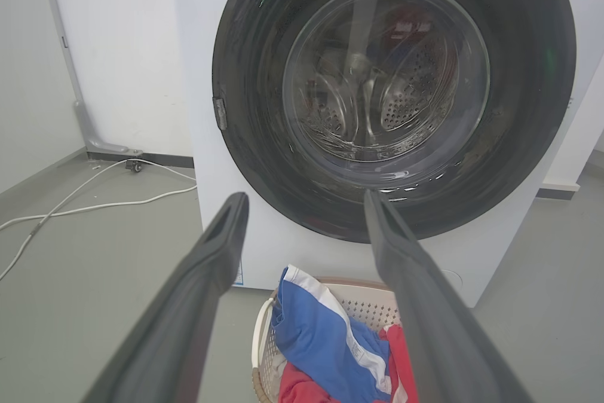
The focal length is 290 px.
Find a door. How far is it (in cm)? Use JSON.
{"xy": [250, 152], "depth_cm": 46.1}
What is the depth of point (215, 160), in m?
0.508
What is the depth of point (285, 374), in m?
0.444
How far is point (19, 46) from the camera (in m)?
0.825
